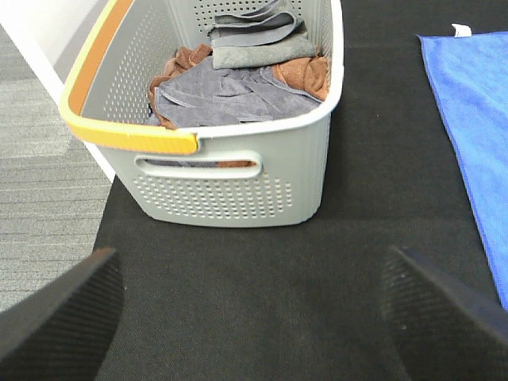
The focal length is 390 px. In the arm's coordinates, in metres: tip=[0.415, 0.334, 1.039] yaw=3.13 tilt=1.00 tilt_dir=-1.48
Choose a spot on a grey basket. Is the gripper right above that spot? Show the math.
Grey basket: pixel (239, 191)
Spot straight below the gripper: below the picture
Error right in the picture ≈ -0.041 m
Error up in the picture ≈ 0.176 m
Picture right, in the arm's axes = (cos(yaw), sin(yaw)) = (cos(3.13), sin(3.13)) = (-1.000, 0.012)
Picture up, in the arm's axes = (-sin(yaw), cos(yaw)) = (-0.012, -1.000)
Move = error right × picture right + error up × picture up = -0.041 × (-1.000, 0.012) + 0.176 × (-0.012, -1.000) = (0.039, -0.176) m
New position = tip + move = (0.415, 0.334) + (0.039, -0.176) = (0.454, 0.158) m
Length of the move = √(0.039² + (-0.176)²) = 0.180 m
Lined up (within 0.02 m)? 0.180 ≥ 0.02, so no
